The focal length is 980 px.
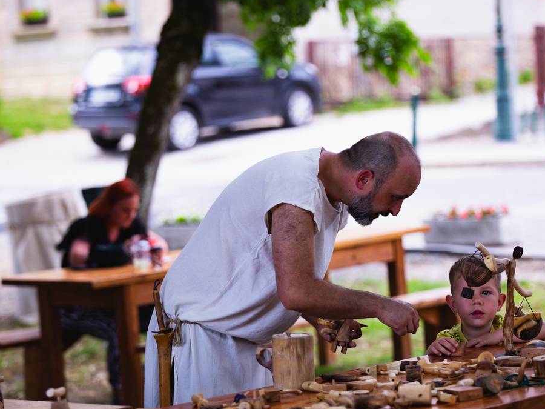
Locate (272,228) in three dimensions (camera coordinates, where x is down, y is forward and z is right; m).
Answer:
(0.07, 2.88, 0.00)

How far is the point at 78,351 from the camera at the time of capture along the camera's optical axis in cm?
824

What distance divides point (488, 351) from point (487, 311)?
134mm

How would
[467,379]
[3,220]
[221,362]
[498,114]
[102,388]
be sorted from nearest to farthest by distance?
[467,379] < [221,362] < [102,388] < [3,220] < [498,114]

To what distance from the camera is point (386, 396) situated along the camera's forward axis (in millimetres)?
2448

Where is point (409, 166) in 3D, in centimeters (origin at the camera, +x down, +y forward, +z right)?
(-11, 287, 40)

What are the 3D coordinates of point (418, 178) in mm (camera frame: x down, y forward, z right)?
(-77, 2909, 433)

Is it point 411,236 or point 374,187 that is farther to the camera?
point 411,236

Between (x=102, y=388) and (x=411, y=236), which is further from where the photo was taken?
(x=411, y=236)

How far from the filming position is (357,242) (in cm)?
651

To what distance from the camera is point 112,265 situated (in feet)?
19.7

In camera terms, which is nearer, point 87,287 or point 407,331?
point 407,331

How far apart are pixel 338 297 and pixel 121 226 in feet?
12.5

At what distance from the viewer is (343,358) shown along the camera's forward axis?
7288mm

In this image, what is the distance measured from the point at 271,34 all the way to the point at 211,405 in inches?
260

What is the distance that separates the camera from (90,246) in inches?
245

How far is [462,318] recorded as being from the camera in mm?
3277

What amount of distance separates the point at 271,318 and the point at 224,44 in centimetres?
1517

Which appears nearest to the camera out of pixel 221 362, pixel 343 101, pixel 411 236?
pixel 221 362

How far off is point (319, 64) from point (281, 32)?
1479 cm

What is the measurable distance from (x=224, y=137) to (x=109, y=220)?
1282 cm

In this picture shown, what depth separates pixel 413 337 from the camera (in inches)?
304

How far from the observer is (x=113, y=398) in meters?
6.43
